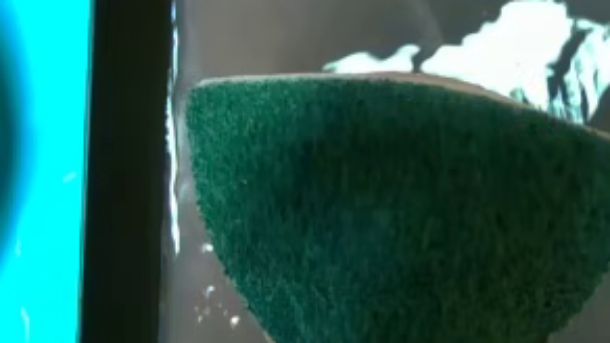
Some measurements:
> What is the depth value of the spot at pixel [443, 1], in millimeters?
Looks like 203 mm.
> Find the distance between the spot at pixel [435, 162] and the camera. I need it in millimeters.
About 77 mm.
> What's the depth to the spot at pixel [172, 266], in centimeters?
Roughly 21.7 cm from the viewpoint.
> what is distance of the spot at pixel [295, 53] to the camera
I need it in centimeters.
Roughly 21.1 cm.
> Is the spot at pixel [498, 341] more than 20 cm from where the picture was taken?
No.
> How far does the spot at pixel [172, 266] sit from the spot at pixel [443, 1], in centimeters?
11.7 cm or so.
